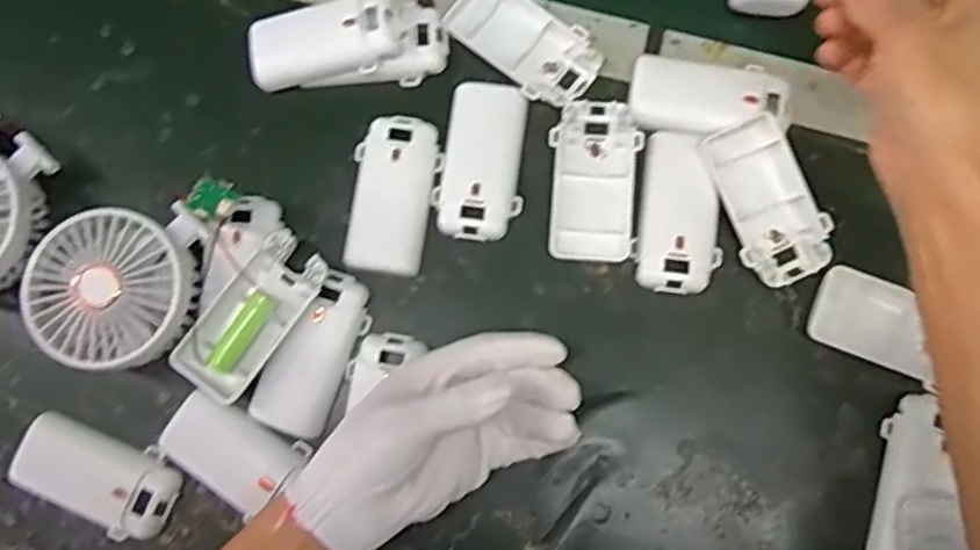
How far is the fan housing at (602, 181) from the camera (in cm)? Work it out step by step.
Endpoints: (597, 101), (592, 262)
True span ≈ 9.4 cm
Span in pixels = sqrt((597 - 592)^2 + (262 - 101)^2) = 161 px
Focal length ≈ 750 px
Depth = focal length * true span / span in pixels = 750 * 9.4 / 161 = 43.8 cm
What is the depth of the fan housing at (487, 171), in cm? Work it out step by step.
Endpoints: (494, 84), (473, 240)
True span ≈ 9.4 cm
Span in pixels = sqrt((494 - 473)^2 + (240 - 84)^2) = 157 px
Depth = focal length * true span / span in pixels = 750 * 9.4 / 157 = 44.9 cm
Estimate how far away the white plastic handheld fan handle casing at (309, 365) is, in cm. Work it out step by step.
Endpoints: (347, 274), (279, 431)
True span ≈ 9.7 cm
Span in pixels = sqrt((347 - 279)^2 + (431 - 274)^2) = 171 px
Depth = focal length * true span / span in pixels = 750 * 9.7 / 171 = 42.5 cm
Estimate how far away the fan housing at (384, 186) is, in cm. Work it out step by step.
Endpoints: (403, 115), (377, 271)
True span ≈ 9.4 cm
Span in pixels = sqrt((403 - 377)^2 + (271 - 115)^2) = 158 px
Depth = focal length * true span / span in pixels = 750 * 9.4 / 158 = 44.6 cm
